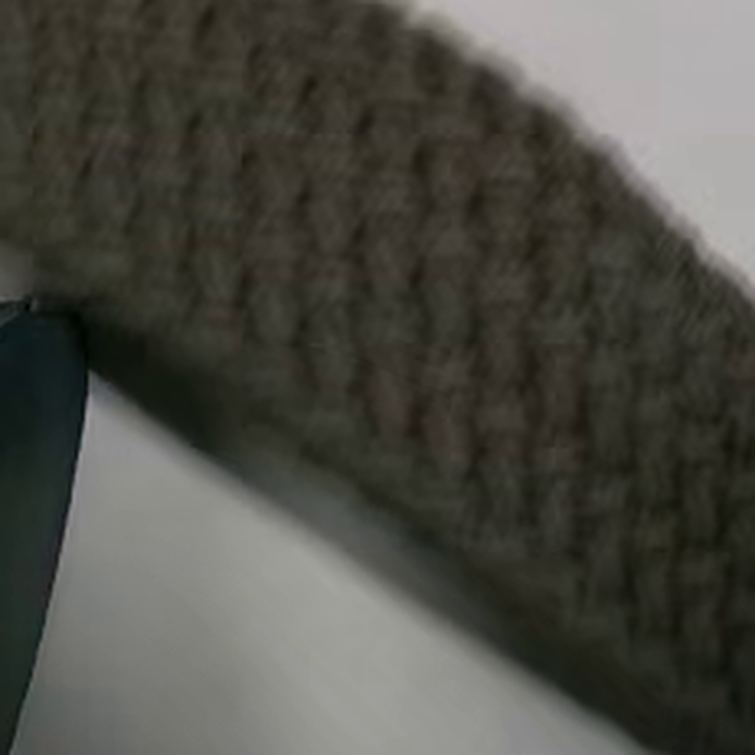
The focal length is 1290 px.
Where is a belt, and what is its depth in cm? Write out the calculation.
Location: (384, 256)
Edges: (219, 435), (475, 56)
Apparent span = √((475 - 219)² + (435 - 56)²) = 457 px
True span ≈ 3.2 cm
Distance from the camera = focal length × true span / apparent span = 1290 × 3.2 / 457 = 9.0 cm
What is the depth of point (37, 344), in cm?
7.7
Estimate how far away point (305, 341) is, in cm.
8.5
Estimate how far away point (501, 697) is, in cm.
9.8
